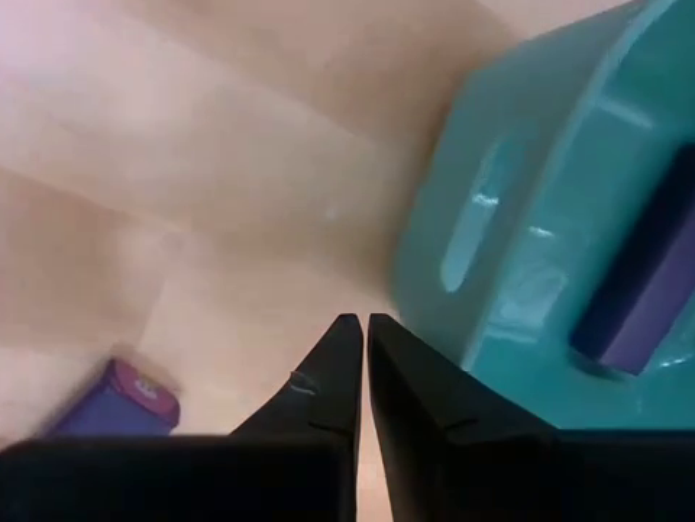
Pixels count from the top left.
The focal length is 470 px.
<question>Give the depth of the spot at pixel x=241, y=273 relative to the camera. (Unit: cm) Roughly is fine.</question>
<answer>13 centimetres.</answer>
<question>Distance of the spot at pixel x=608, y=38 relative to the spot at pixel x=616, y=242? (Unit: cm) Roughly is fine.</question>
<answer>10 centimetres.</answer>
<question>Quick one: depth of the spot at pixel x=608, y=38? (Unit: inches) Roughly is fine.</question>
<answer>3 inches.</answer>
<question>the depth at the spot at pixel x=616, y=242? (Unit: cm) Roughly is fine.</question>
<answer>16 centimetres.</answer>
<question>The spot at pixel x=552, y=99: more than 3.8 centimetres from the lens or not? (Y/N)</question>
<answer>Y.</answer>
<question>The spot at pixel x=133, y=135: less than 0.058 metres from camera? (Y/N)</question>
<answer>N.</answer>
